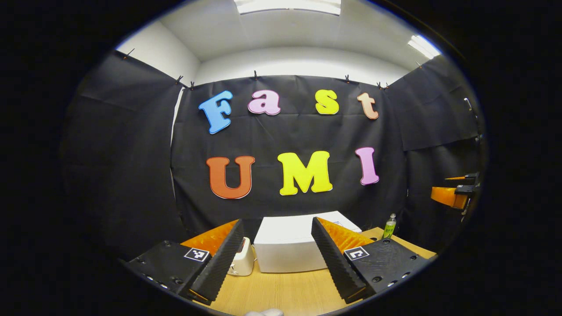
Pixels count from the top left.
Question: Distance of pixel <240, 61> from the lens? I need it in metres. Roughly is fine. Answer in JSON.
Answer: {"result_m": 0.98}

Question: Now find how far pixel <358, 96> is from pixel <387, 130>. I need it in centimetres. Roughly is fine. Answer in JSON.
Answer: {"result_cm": 40}

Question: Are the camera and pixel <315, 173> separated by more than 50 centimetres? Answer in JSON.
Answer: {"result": true}

